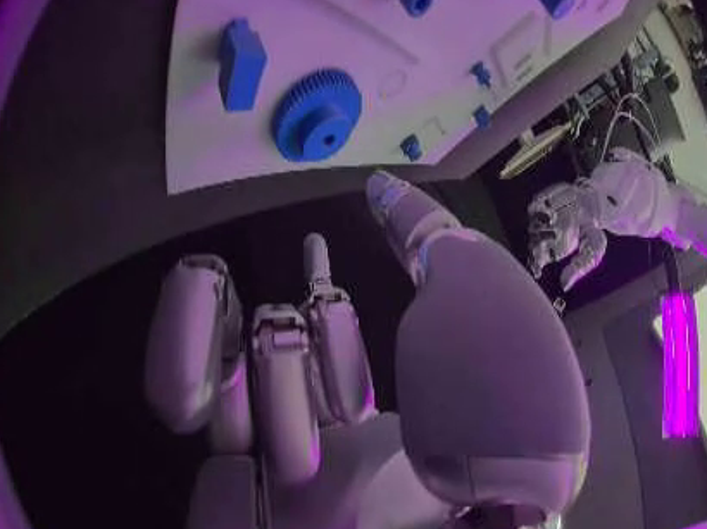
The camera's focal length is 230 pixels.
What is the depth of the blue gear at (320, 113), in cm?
12.9
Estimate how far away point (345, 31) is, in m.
0.095
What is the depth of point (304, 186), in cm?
23.3
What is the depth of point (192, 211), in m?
0.149
